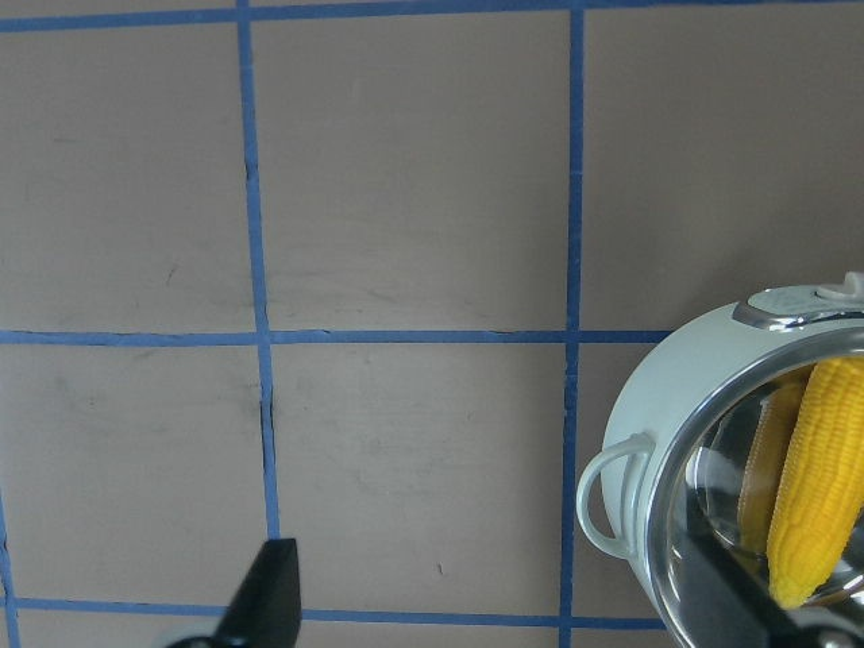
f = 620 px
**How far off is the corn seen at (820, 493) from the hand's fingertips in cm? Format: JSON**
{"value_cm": 32.4}

